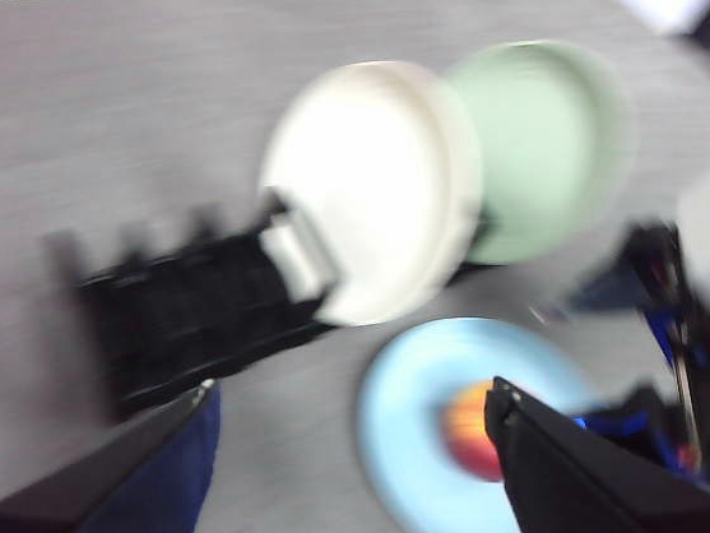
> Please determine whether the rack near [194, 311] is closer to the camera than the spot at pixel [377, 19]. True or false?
true
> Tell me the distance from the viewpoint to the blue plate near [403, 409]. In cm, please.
46cm
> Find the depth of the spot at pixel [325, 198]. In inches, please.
19in
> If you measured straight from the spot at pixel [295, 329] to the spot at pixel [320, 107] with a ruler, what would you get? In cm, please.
18cm
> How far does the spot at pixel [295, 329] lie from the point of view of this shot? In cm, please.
46cm
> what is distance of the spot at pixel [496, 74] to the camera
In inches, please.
21in
